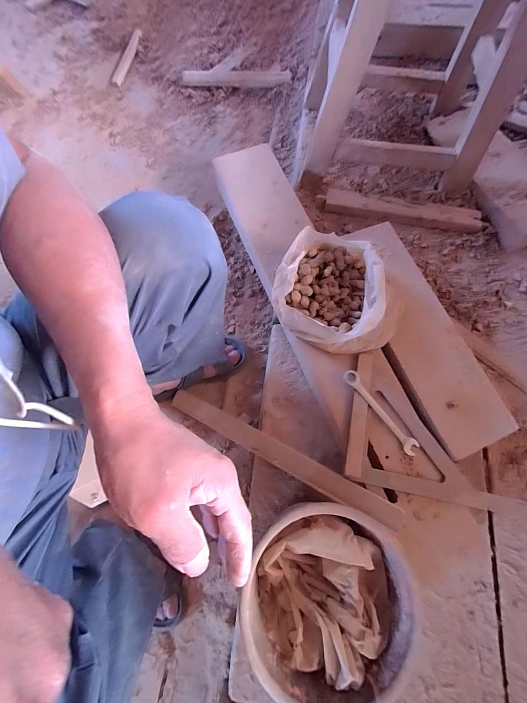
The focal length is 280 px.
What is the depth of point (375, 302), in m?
0.485
